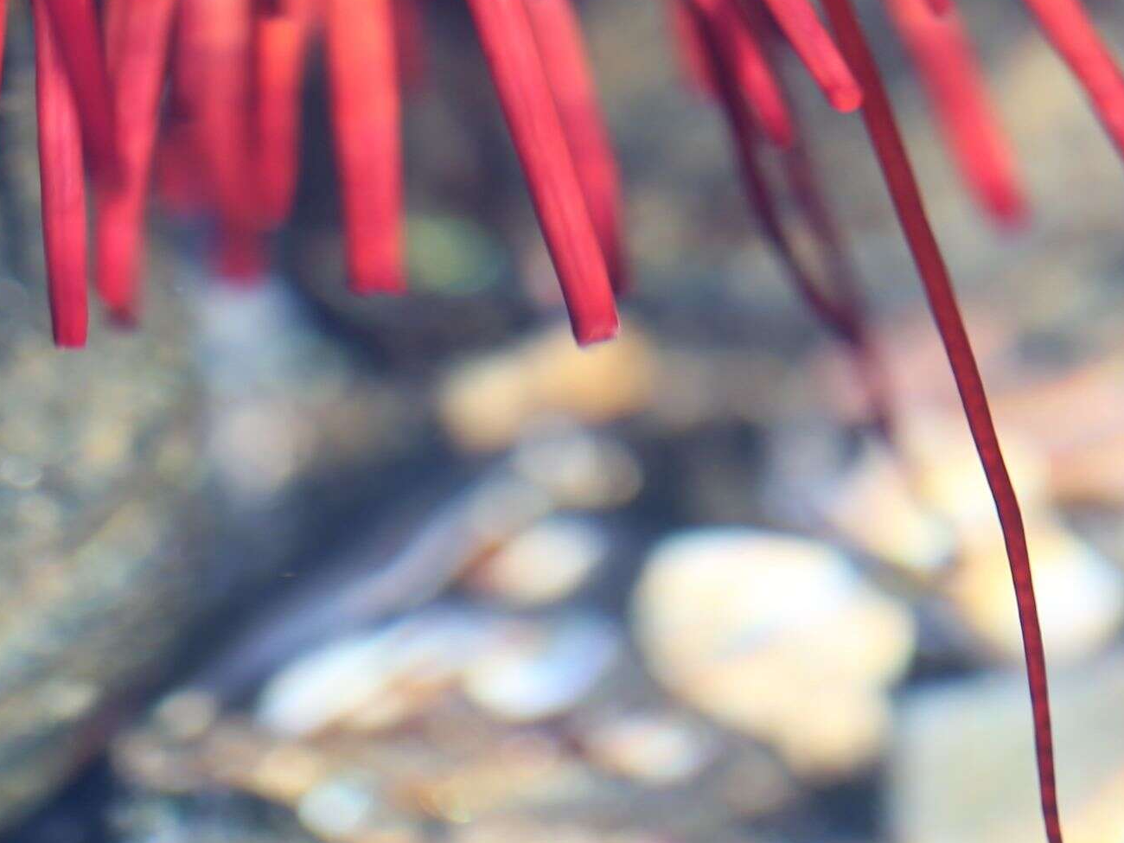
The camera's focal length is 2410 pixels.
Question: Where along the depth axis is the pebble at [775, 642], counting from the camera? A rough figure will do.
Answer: It's about 216 millimeters away.

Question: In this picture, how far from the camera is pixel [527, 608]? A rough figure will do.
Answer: 220 millimeters or so.

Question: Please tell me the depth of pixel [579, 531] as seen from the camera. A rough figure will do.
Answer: Approximately 226 millimeters.

